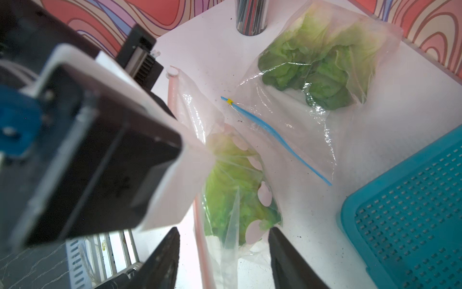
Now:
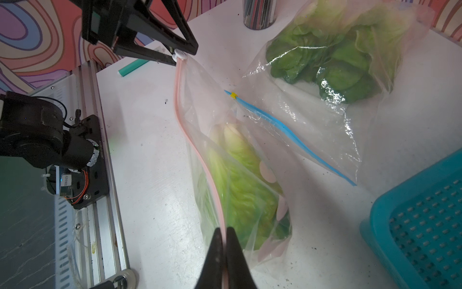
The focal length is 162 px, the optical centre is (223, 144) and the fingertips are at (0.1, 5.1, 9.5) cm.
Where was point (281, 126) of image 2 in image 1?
[272, 131]
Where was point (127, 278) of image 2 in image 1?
[137, 269]
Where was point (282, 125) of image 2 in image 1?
[272, 130]
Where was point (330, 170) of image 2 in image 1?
[312, 171]
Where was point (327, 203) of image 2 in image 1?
[310, 199]
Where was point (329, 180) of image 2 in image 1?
[312, 179]
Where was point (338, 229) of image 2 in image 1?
[319, 220]
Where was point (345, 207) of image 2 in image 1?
[325, 201]
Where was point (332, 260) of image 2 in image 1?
[313, 245]
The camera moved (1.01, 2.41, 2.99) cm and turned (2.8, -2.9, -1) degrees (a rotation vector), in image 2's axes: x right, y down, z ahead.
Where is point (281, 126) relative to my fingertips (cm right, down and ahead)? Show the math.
Same point in image 1: (272, 131)
Lens distortion: small
Without the rotation = (272, 131) rotated by (-2.8, 2.9, 1) degrees = (281, 140)
Disparity in y = 140 - 126 = 14 px
Pixels from centre = 140 - 144 = -4 px
Depth = (focal length · move down - pixels from centre · move ahead) / disparity = (162 · 2.41 - (-4) · 2.99) / 14 = (390.42 - (-11.96)) / 14 = 402.38 / 14 = 28.7 cm
Right of the camera ≈ 10.4 cm
Down from the camera ≈ -2.9 cm
From the fingertips = (right, down, depth) - fingertips = (10.4, -2.9, 28.7) - (0.1, 5.1, 9.5) = (10.3, -8.0, 19.2) cm
Between the fingers? no
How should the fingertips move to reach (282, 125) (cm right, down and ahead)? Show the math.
Same point in image 1: (272, 130)
Lens distortion: small
Without the rotation = (272, 130) rotated by (-2.8, 2.9, 1) degrees = (281, 139)
Disparity in y = 139 - 125 = 14 px
Pixels from centre = 139 - 144 = -5 px
Depth = (focal length · move down - pixels from centre · move ahead) / disparity = (162 · 2.41 - (-5) · 2.99) / 14 = (390.42 - (-14.95)) / 14 = 405.37 / 14 = 29.0 cm
Right of the camera ≈ 10.5 cm
Down from the camera ≈ -3.2 cm
From the fingertips = (right, down, depth) - fingertips = (10.5, -3.2, 29.0) - (0.1, 5.1, 9.5) = (10.4, -8.3, 19.5) cm
Between the fingers? no
